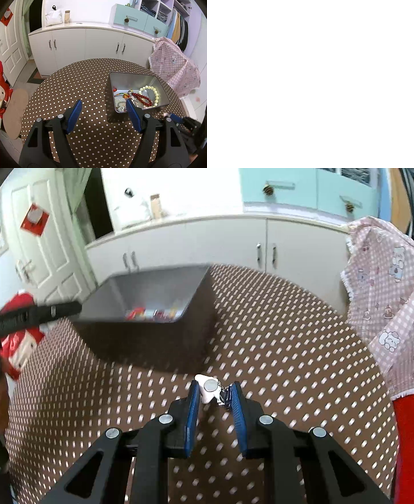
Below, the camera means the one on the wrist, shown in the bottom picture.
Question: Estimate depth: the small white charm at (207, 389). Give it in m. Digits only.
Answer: 0.119

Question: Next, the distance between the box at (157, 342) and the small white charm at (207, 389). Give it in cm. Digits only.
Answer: 5.3

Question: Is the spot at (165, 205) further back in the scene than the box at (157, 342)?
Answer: Yes.

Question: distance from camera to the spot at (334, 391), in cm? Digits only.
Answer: 12.2

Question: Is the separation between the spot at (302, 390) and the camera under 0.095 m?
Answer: No.

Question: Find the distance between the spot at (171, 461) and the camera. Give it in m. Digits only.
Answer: 0.105

